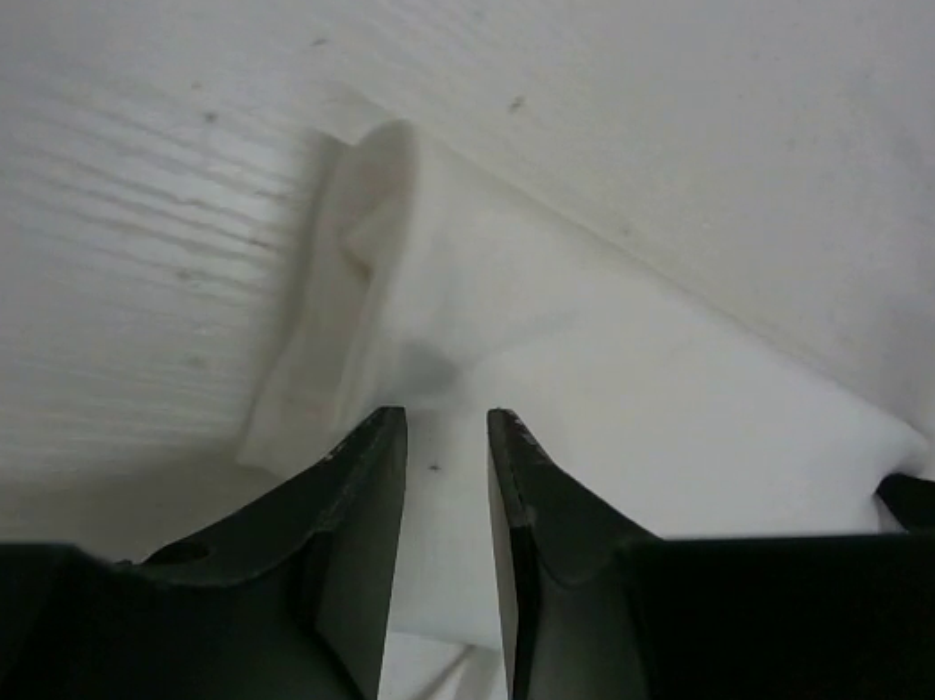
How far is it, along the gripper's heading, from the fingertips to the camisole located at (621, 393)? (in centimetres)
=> 4 cm.
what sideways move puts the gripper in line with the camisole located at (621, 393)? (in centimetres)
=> Right: 5 cm.
